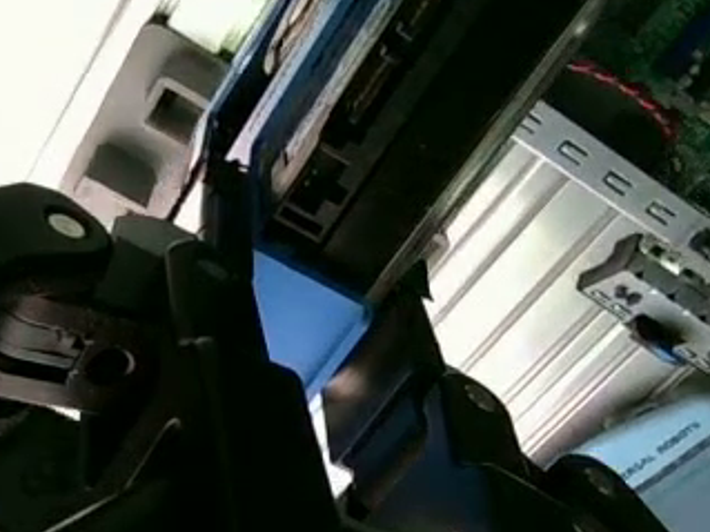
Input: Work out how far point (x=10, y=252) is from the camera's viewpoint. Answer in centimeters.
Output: 9.3 centimeters
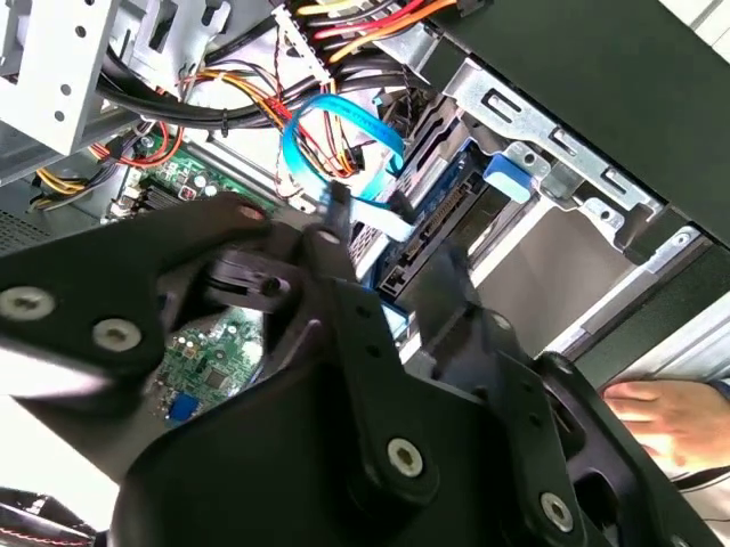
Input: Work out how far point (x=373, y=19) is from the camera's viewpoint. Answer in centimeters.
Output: 12.1 centimeters
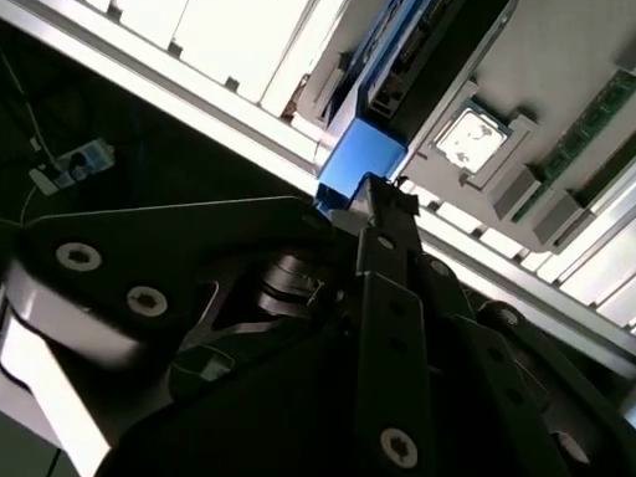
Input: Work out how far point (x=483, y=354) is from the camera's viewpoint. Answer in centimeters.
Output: 9.1 centimeters
